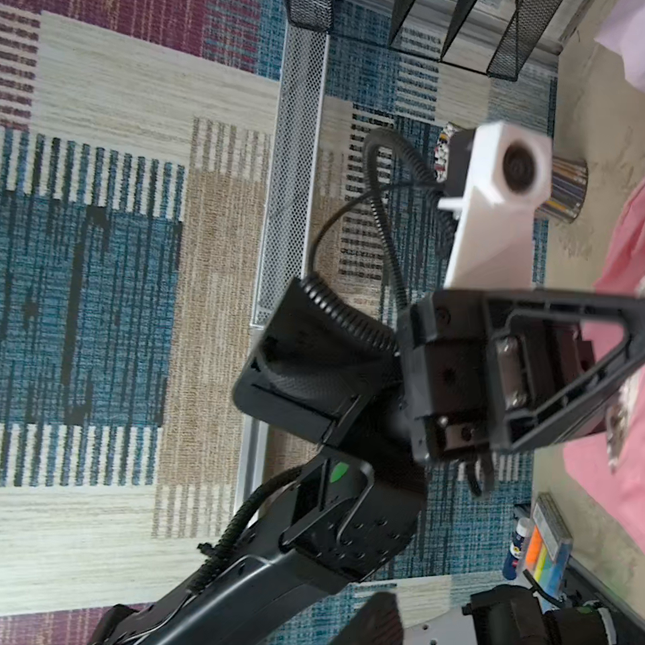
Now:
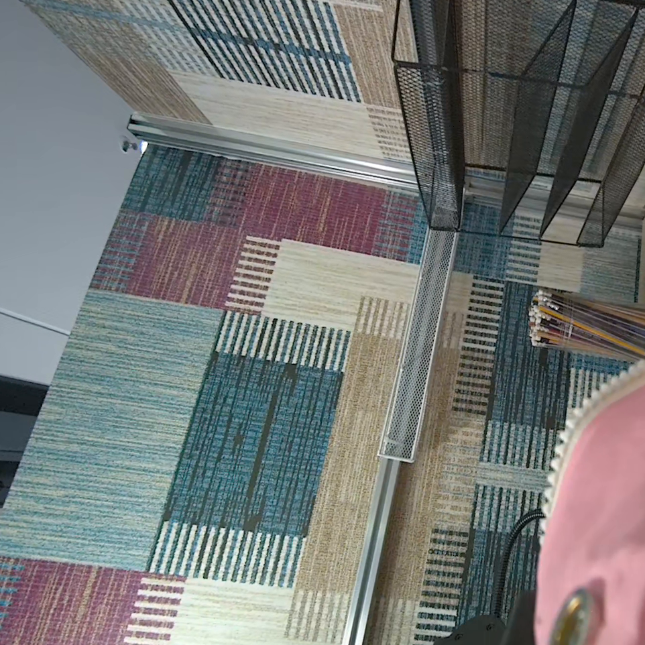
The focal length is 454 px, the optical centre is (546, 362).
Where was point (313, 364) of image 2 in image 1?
[133, 208]
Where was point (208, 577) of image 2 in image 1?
[22, 484]
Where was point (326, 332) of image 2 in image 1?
[147, 164]
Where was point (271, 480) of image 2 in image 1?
[97, 361]
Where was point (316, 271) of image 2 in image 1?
[113, 71]
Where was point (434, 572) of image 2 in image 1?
hidden
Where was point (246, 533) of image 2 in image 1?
[71, 428]
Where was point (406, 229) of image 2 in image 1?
[251, 25]
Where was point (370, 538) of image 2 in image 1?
[250, 421]
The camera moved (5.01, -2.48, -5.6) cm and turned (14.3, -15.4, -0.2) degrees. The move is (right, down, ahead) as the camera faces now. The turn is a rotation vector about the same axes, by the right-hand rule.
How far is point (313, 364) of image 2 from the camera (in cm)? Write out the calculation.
Match in image 1: (133, 208)
Lens distortion: small, but non-square pixels can throw off triangulation
Depth ≈ 78.7 cm
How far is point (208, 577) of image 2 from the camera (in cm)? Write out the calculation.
Match in image 1: (22, 484)
Lens distortion: small, but non-square pixels can throw off triangulation
Depth ≈ 69.5 cm
